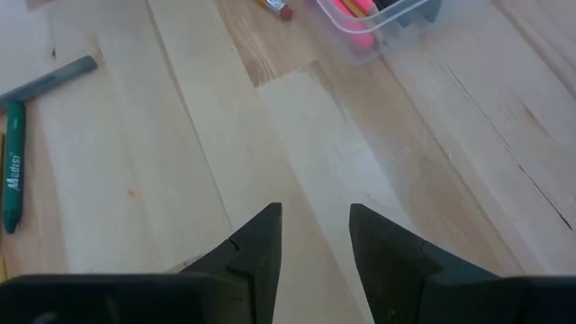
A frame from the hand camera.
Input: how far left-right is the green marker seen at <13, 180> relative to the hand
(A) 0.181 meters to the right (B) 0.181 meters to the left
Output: (B)
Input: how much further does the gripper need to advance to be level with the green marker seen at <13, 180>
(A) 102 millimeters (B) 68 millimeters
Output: (B)
